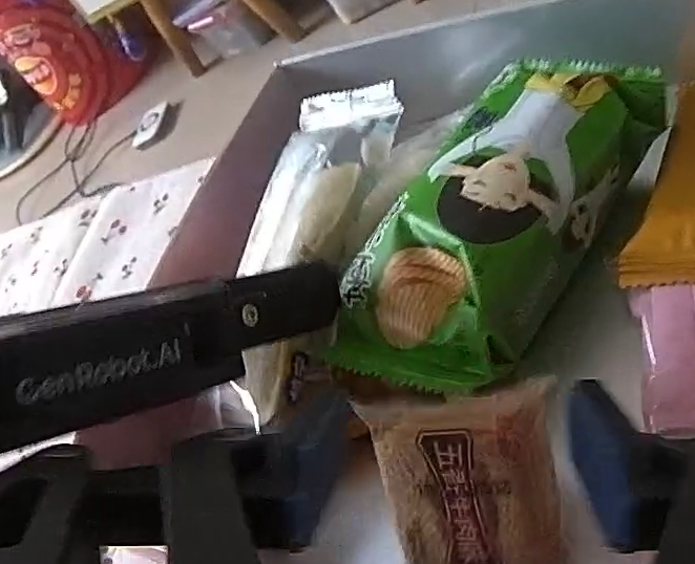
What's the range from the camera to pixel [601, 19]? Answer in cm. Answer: 23.7 cm
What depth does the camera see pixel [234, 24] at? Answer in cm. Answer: 120.9 cm
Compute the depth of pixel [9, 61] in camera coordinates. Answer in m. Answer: 1.422 m
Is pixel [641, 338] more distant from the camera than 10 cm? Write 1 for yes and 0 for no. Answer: 1
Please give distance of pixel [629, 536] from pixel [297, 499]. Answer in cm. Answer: 4.2 cm
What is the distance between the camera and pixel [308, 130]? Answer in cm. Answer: 26.0 cm
